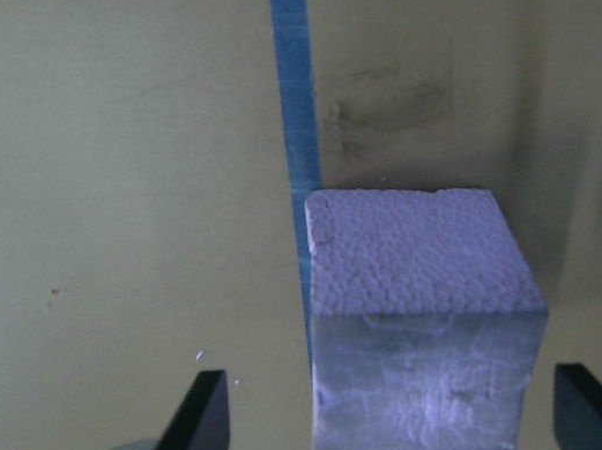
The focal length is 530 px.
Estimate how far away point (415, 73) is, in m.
0.157
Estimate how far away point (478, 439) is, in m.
0.146
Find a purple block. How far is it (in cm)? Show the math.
Location: (425, 307)
Edges: (311, 324), (545, 321)
Apparent size = sqrt((545 - 311)^2 + (324 - 321)^2) = 234 px
Real size ≈ 5.7 cm
Distance from the camera = focal length * real size / apparent size = 530 * 5.7 / 234 = 12.9 cm
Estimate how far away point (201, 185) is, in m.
0.172
